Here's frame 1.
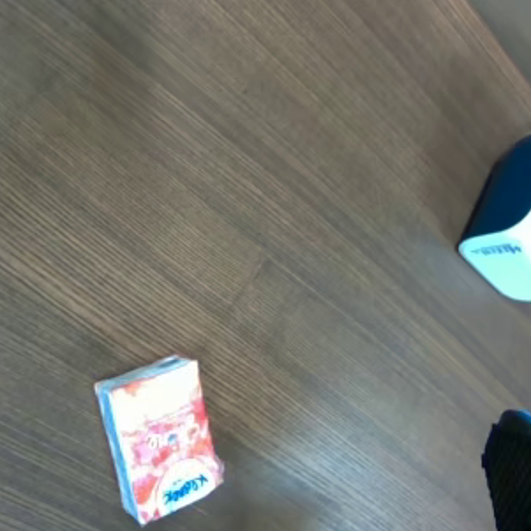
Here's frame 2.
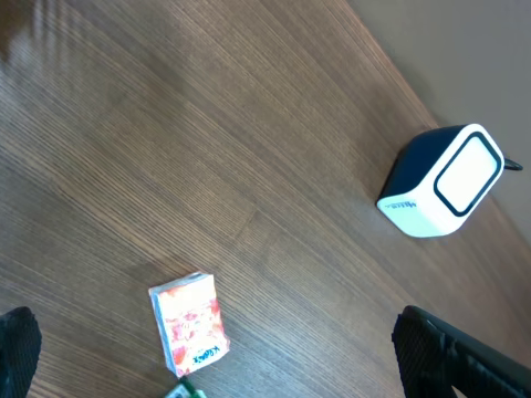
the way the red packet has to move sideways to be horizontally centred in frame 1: right.
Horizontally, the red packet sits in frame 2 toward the left.
